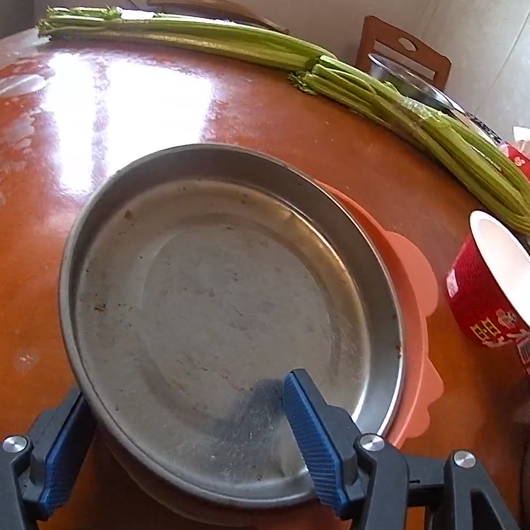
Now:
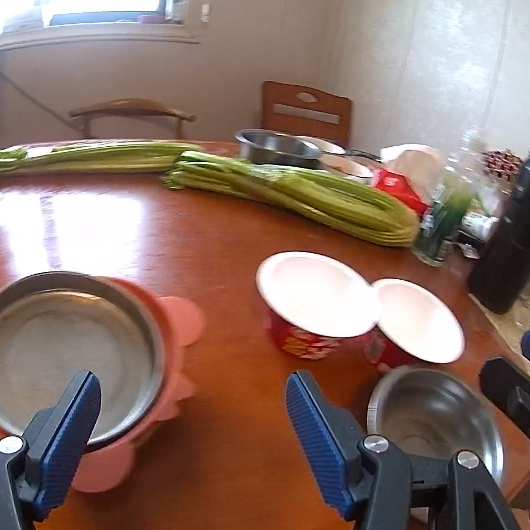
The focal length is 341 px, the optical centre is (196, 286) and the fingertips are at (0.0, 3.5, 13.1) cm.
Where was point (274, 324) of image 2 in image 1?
[471, 297]
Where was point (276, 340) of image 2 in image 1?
[467, 316]
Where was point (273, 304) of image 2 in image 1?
[493, 276]
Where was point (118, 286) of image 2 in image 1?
[340, 206]
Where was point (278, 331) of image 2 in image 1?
[480, 308]
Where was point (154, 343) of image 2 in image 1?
[389, 306]
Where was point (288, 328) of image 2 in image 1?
[498, 308]
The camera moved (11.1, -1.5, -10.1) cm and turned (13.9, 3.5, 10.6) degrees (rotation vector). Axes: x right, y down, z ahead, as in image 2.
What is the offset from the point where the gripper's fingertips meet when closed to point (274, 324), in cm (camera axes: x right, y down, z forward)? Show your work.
Same point in image 1: (471, 297)
Lens distortion: too large to triangulate
Depth by eye: about 28.8 cm
Right of the camera = (x - centre x) * depth / focal length = (274 - 196) * 28.8 / 341 = 6.6 cm
Down from the camera = (y - centre y) * depth / focal length = (324 - 286) * 28.8 / 341 = 3.2 cm
From the fingertips = (right, down, depth) - fingertips = (6.6, 3.2, 28.8) - (0.0, 3.5, 13.1) = (6.6, -0.3, 15.7) cm
Between the fingers? no
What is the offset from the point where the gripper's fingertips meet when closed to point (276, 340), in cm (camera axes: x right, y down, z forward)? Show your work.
Same point in image 1: (467, 316)
Lens distortion: too large to triangulate
Depth by eye: about 29.2 cm
Right of the camera: about 7.0 cm
Down from the camera: about 4.7 cm
From the fingertips = (right, down, depth) - fingertips = (7.0, 4.7, 29.2) - (0.0, 3.5, 13.1) = (7.0, 1.2, 16.1) cm
Between the fingers? no
